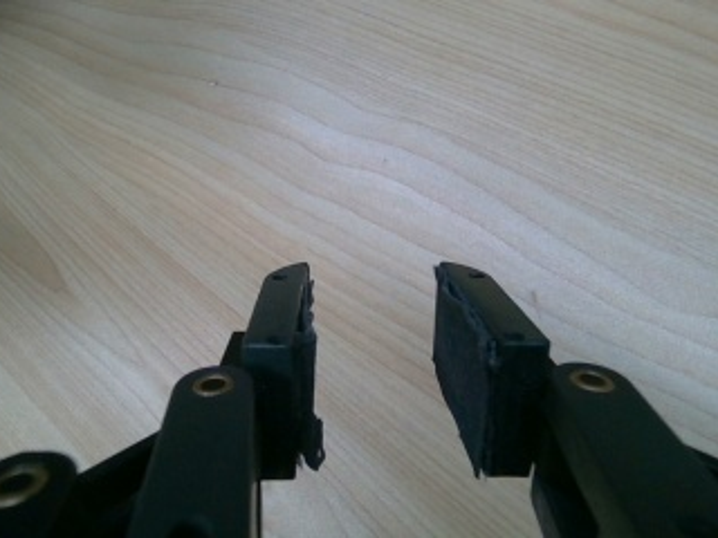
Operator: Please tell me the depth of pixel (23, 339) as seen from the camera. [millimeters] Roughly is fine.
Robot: 193 millimetres
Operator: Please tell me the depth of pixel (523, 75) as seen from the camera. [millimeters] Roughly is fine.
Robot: 199 millimetres
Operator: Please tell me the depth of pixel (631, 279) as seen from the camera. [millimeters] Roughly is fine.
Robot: 167 millimetres
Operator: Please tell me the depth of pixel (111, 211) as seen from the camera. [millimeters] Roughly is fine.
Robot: 207 millimetres
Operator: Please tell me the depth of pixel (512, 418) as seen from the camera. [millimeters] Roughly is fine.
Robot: 74 millimetres
